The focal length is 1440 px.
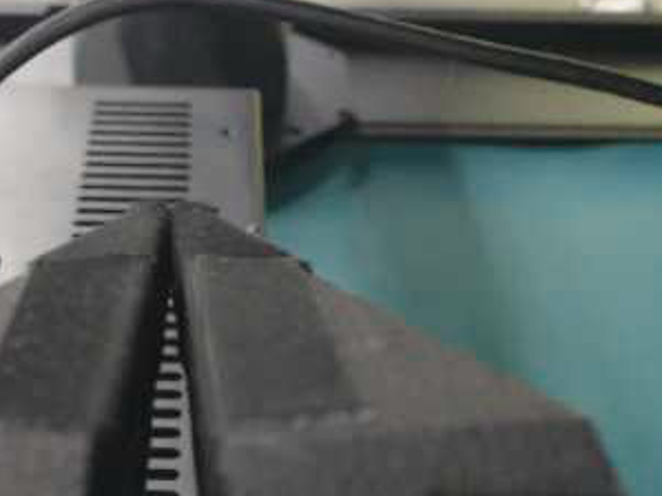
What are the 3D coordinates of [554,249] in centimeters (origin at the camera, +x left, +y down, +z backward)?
(-11.2, 0.0, -74.0)

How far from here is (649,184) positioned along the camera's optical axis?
0.81 meters

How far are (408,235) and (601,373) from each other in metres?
0.13

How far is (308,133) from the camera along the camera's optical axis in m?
0.78

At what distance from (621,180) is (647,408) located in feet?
0.68

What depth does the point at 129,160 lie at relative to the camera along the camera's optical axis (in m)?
0.39

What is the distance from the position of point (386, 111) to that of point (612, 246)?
0.562 feet

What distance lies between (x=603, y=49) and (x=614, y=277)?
0.25 m

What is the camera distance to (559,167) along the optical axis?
817 mm

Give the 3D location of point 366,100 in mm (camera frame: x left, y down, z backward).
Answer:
(-21, -88, -864)

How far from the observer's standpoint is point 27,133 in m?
0.40

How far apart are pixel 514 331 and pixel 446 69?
0.28 meters

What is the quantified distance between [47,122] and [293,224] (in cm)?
33.5

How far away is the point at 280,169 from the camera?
776 millimetres

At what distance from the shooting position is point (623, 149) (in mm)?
843

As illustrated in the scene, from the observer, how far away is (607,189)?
80.2 cm

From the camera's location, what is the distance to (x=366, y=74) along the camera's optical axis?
0.90m

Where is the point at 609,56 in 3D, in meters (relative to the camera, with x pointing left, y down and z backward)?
(-0.176, -0.121, -0.930)
